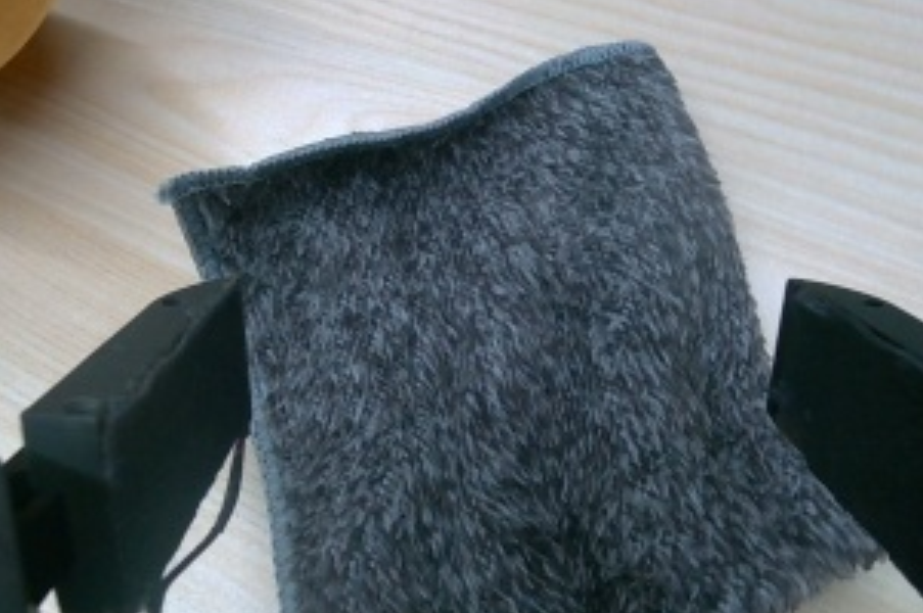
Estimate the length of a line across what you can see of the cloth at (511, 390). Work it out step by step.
Actual size ≈ 12.3 cm
Edge pixels: (261, 469), (755, 314)
Apparent size = √((755 − 261)² + (469 − 314)²) = 518 px
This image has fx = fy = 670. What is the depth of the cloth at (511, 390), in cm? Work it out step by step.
Distance from the camera = focal length × actual size ÷ apparent size = 670 × 12.3 ÷ 518 = 15.9 cm
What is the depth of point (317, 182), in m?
0.17
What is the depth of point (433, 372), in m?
0.16
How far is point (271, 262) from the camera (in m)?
0.16
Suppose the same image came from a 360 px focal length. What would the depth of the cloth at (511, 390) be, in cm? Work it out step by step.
Distance from the camera = focal length × actual size ÷ apparent size = 360 × 12.3 ÷ 518 = 8.5 cm
